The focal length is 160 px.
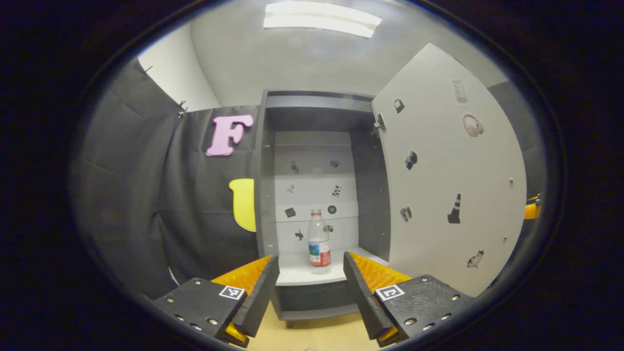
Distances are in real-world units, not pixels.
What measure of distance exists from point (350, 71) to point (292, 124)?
1.783 metres

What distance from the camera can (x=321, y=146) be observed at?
712 mm

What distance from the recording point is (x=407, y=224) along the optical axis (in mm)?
318

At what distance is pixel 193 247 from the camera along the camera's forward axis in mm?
599

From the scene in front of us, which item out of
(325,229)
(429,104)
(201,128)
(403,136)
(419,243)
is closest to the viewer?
(429,104)

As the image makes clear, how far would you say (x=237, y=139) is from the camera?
0.855 m

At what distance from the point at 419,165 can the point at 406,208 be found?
0.414ft

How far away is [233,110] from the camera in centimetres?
92.4

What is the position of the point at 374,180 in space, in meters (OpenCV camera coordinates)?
(0.221, 0.013, 0.511)

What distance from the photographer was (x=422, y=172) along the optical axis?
27.4cm

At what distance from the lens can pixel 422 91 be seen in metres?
0.221

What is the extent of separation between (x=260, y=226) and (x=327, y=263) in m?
0.240

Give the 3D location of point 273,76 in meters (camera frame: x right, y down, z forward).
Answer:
(-0.528, -1.607, 1.717)

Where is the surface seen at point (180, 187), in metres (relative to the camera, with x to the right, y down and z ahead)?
(-0.761, 0.069, 0.666)

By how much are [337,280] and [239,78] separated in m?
2.612

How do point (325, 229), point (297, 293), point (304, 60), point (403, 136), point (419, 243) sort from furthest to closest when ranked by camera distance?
point (304, 60), point (297, 293), point (325, 229), point (403, 136), point (419, 243)

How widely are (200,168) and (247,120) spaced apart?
464 mm

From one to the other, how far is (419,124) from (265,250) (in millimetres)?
485

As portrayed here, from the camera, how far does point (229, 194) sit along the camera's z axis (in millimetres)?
732

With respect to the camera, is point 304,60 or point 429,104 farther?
point 304,60

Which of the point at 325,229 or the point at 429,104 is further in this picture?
the point at 325,229

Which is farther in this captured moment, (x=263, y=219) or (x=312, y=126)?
(x=312, y=126)

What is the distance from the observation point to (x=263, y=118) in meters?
0.387
